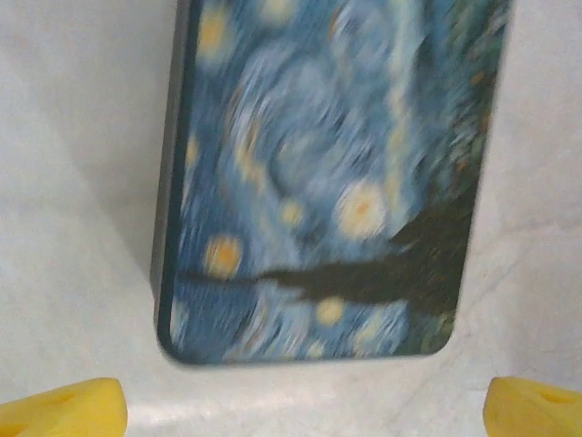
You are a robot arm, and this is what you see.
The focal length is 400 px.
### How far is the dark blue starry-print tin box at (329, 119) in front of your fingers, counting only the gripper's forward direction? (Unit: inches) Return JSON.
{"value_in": 3.1}

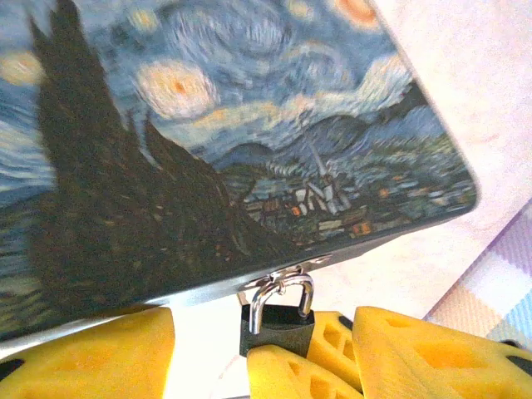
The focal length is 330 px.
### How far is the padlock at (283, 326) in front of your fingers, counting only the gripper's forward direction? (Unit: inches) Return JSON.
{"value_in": 1.2}

